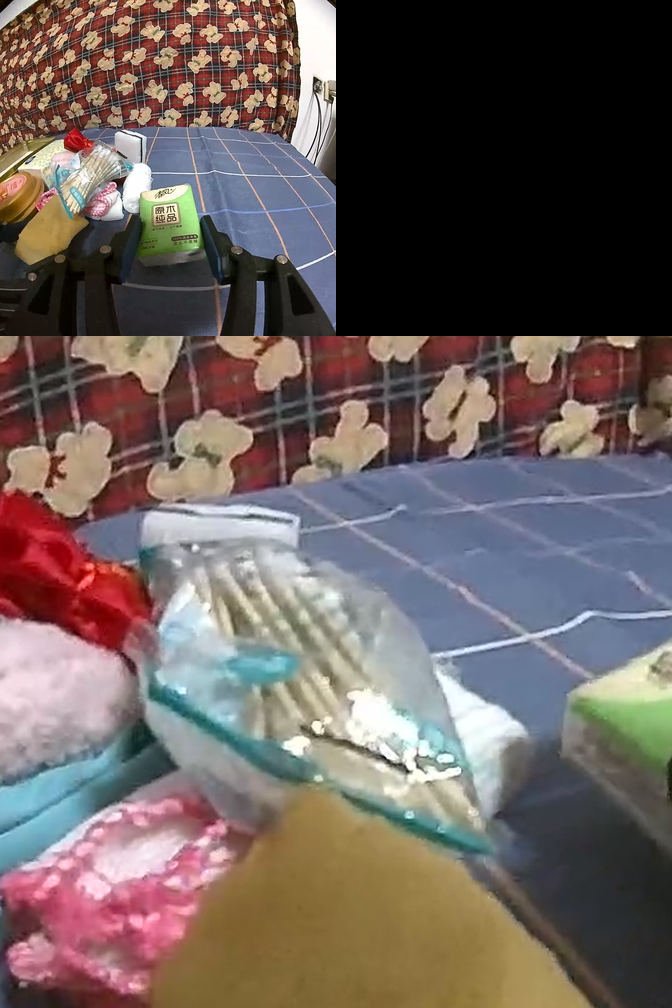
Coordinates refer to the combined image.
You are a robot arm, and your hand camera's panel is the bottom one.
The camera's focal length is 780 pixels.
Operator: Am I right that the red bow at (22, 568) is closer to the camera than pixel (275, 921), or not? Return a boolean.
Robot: false
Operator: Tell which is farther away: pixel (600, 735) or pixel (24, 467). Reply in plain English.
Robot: The farther one is pixel (24, 467).
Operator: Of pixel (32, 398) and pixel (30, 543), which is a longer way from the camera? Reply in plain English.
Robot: Pixel (32, 398) is further.
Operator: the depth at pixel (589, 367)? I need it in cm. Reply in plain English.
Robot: 60.6 centimetres.
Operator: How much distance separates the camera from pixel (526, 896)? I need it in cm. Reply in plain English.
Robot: It's about 17.6 centimetres away.
